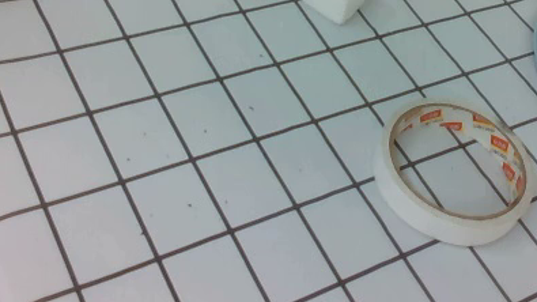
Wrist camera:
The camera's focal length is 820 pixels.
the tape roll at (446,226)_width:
86mm.
